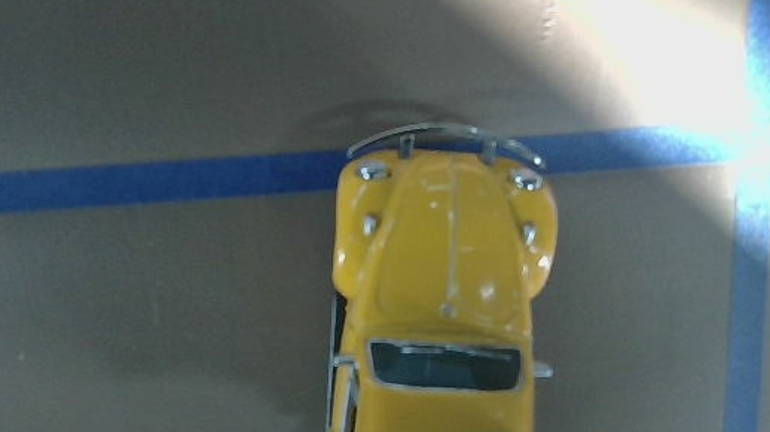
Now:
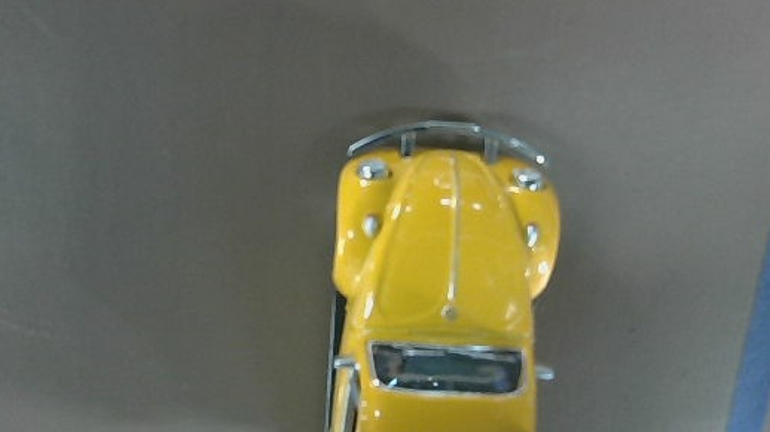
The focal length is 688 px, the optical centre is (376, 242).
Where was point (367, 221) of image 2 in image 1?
moved
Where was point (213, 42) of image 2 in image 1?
out of view
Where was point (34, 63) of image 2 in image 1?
out of view
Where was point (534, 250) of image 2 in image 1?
moved
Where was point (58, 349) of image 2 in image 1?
out of view
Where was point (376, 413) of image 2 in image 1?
moved
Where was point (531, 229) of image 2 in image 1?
moved
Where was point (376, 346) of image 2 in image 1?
moved
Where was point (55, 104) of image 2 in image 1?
out of view
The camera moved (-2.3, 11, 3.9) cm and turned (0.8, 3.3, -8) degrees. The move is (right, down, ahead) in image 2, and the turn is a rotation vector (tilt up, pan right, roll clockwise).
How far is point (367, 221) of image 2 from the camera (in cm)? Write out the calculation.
Same point in image 1: it moved, so can't triangulate
Depth ≈ 14.3 cm
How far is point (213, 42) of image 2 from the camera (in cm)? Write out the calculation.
Same point in image 1: out of view, so can't triangulate
Depth ≈ 15.2 cm
